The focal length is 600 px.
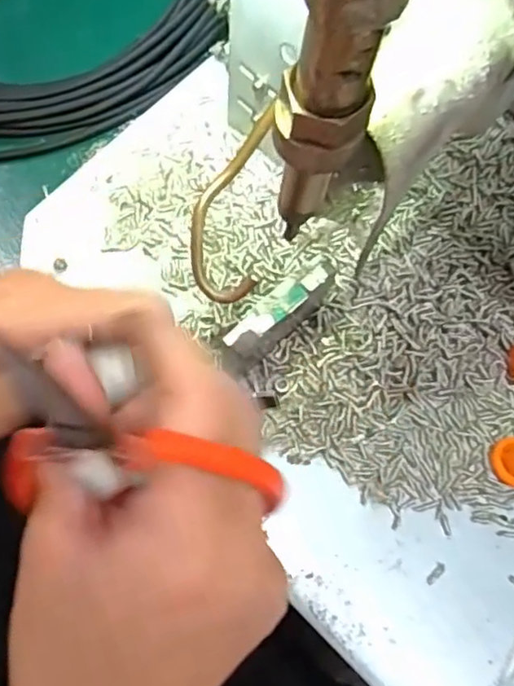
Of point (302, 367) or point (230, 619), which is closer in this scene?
point (230, 619)

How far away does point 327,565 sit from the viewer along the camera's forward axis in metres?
0.235

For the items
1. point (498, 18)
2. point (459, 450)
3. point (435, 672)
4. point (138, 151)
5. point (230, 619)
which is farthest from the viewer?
point (138, 151)

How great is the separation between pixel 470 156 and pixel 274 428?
155mm

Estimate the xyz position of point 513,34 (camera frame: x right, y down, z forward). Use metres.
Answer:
(0.060, -0.073, 0.159)

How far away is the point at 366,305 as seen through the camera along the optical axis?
0.861ft

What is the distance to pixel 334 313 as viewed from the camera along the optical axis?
0.849 feet

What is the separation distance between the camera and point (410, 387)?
0.843 feet

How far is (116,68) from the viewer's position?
300mm

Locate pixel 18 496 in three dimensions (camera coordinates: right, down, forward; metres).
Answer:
(-0.064, 0.041, 0.151)

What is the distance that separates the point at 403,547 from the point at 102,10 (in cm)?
33.0

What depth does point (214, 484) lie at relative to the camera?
135 mm

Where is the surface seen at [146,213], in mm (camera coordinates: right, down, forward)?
(-51, -58, 275)

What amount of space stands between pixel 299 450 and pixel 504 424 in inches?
3.33

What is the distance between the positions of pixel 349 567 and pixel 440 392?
0.267 ft

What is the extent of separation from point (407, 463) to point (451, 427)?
0.024 meters

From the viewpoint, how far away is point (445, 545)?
0.788 ft

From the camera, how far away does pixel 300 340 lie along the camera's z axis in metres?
0.255

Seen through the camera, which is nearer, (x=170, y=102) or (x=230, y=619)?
(x=230, y=619)

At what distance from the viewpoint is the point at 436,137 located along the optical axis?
6.35 inches

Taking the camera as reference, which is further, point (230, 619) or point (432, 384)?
point (432, 384)

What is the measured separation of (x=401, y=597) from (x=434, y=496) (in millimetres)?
42

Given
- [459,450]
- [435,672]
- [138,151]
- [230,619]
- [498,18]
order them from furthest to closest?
[138,151]
[459,450]
[435,672]
[498,18]
[230,619]
